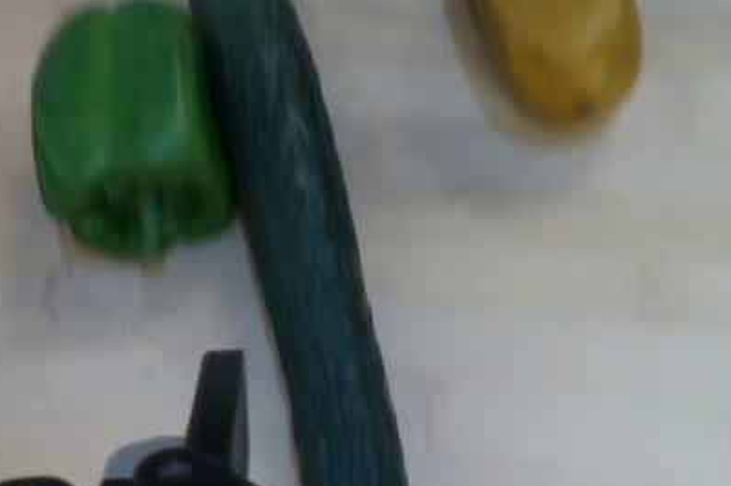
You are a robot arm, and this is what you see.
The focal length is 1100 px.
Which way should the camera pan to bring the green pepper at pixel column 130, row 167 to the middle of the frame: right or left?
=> left
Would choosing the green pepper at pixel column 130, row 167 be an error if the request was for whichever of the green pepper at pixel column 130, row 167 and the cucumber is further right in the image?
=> yes
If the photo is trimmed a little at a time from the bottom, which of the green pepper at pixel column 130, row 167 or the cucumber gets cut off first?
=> the green pepper
